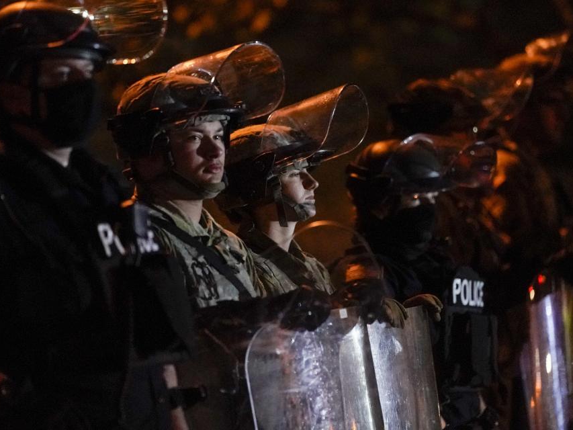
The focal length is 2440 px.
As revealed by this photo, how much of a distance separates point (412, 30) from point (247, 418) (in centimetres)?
1555

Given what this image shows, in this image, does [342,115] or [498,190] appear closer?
[342,115]

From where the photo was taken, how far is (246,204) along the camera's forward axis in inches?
389

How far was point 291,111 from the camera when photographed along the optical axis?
412 inches

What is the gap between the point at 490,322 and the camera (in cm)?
1122

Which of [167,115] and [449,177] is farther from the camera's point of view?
[449,177]

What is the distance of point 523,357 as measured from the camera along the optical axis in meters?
12.0

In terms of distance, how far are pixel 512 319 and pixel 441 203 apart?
1.81 meters

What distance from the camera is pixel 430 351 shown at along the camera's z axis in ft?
31.6

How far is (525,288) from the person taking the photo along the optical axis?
12697mm

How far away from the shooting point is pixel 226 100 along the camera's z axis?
873 cm

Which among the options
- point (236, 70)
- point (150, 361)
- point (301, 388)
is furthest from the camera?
point (236, 70)

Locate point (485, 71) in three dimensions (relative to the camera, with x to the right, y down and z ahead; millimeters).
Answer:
(1244, -897, 15243)

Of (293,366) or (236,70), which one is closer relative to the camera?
(293,366)

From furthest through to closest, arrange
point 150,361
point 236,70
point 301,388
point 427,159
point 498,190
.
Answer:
point 498,190, point 427,159, point 236,70, point 301,388, point 150,361

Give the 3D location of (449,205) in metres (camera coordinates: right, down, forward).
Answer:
(0.94, -0.06, 14.01)

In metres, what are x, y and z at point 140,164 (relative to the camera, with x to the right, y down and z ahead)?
(-0.53, -0.18, 8.76)

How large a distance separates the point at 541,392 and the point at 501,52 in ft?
33.8

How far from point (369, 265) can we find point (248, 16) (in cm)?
1159

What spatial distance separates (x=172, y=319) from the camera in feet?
21.9

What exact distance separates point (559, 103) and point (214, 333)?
902 centimetres

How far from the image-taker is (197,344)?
25.3 ft

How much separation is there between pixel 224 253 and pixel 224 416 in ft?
3.36
